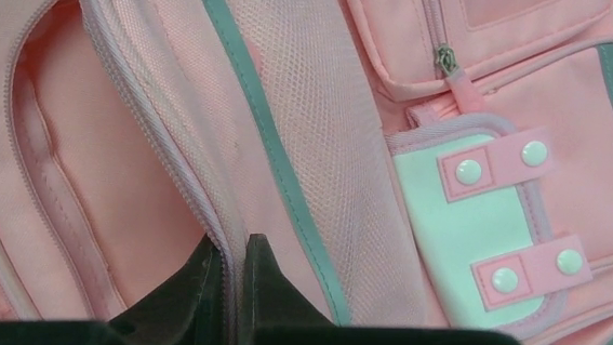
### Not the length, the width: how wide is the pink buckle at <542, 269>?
2.4 centimeters

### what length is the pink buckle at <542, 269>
5.5 centimeters

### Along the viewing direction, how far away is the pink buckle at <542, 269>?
23.4 centimeters

